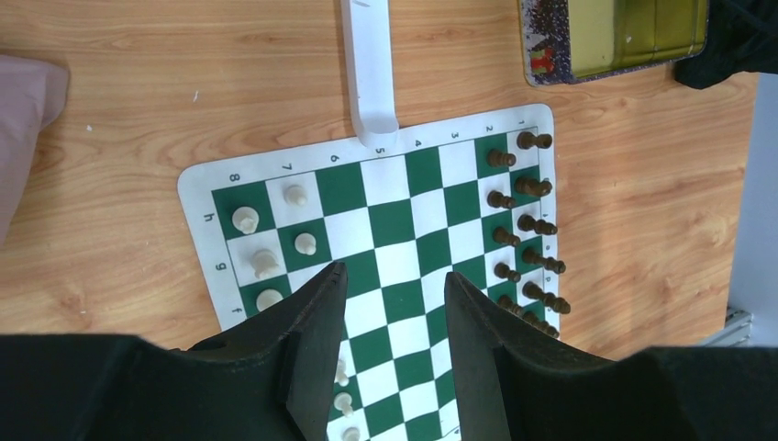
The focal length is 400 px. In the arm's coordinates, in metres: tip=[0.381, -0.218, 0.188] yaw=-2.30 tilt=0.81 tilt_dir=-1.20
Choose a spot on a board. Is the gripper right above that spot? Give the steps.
Board: pixel (398, 216)
Going straight down, the gripper lands at: (301, 212)
Error right in the image ~ 0.081 m
Error up in the image ~ -0.007 m
Image right, in the arm's axes = (cos(yaw), sin(yaw)) = (cos(-2.30), sin(-2.30)) = (-0.666, -0.746)
Image up, in the arm's axes = (-sin(yaw), cos(yaw)) = (0.746, -0.666)
Move = error right * image right + error up * image up = 0.081 * (-0.666, -0.746) + (-0.007) * (0.746, -0.666) = (-0.059, -0.056) m
New position = tip + move = (0.381, -0.218) + (-0.059, -0.056) = (0.322, -0.274) m
Length of the move = sqrt((-0.059)**2 + (-0.056)**2) = 0.081 m
Lined up (within 0.02 m)? 0.081 >= 0.02, so no
